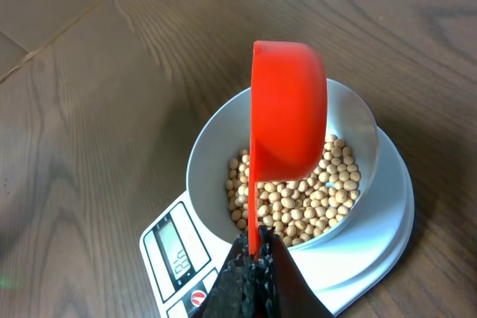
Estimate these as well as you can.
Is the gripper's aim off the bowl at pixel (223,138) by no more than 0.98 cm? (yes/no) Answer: no
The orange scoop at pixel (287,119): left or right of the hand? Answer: right
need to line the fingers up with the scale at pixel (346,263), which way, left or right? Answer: right
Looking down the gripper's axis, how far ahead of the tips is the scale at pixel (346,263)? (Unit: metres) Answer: 0.057
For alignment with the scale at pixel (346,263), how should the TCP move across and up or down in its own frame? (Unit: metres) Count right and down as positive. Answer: [0.057, 0.056]
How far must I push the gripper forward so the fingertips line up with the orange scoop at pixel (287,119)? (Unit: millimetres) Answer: 26
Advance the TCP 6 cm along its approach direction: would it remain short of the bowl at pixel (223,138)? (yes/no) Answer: yes
